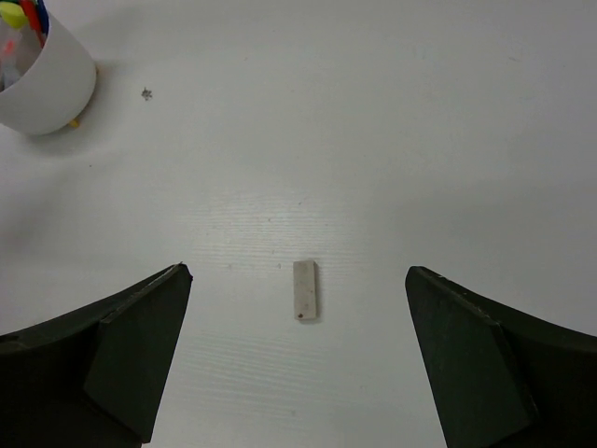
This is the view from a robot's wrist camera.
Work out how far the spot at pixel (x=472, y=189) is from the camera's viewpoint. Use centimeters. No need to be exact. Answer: roughly 34 centimeters
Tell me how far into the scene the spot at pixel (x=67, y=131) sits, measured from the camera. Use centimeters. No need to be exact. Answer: roughly 49 centimeters
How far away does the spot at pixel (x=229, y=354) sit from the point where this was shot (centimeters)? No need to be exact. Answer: roughly 35 centimeters
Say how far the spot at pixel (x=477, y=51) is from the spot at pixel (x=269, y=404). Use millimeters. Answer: roughly 409 millimeters
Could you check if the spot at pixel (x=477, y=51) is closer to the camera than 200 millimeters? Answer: no
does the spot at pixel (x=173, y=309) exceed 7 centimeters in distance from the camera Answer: yes
